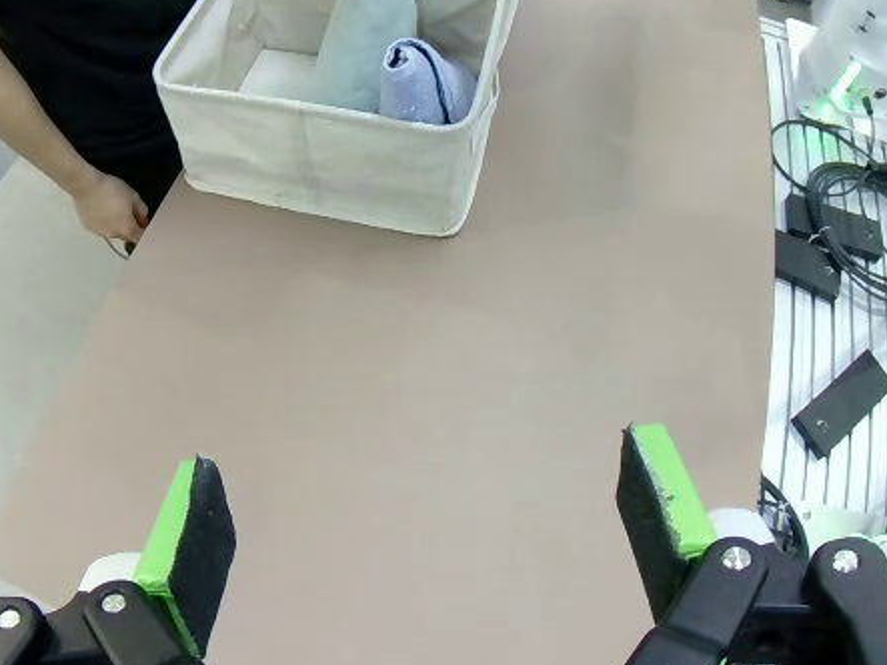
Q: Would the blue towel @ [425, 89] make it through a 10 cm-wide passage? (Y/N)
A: Y
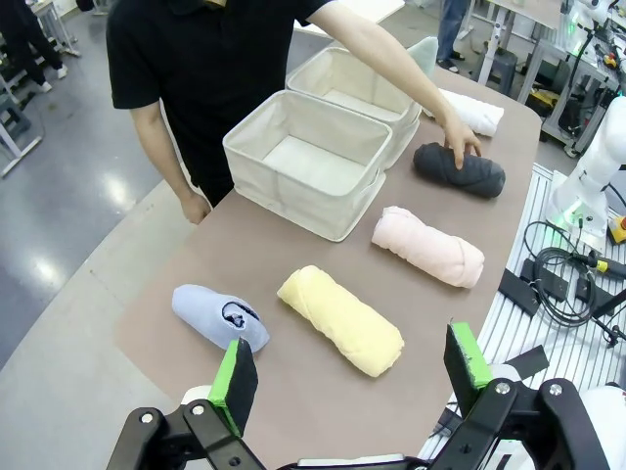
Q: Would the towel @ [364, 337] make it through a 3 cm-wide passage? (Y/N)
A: N
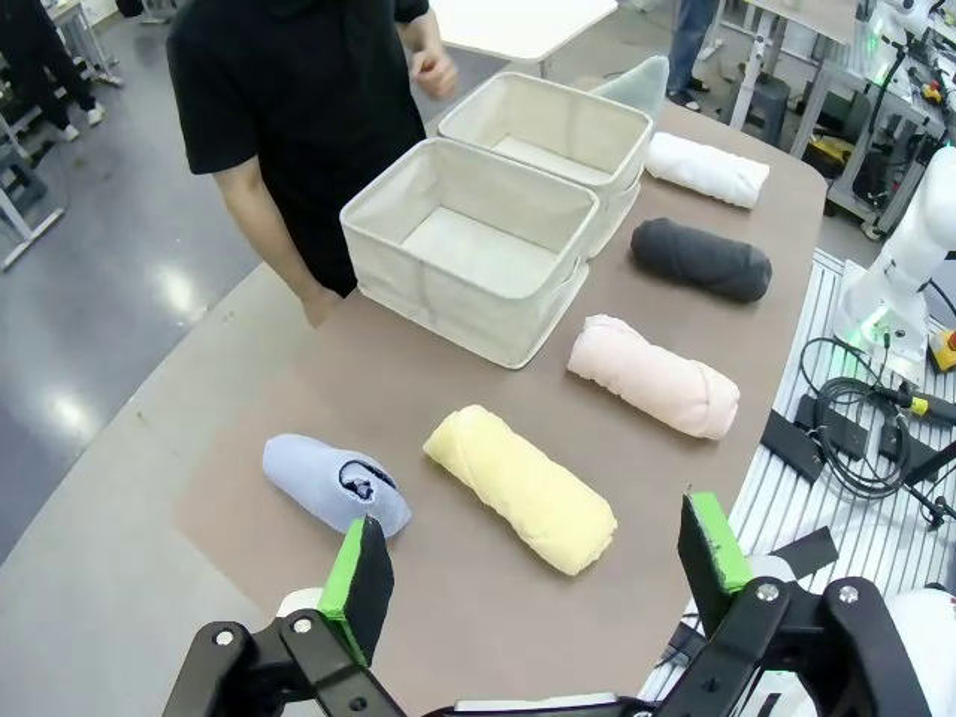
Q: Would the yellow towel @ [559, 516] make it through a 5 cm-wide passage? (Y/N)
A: N
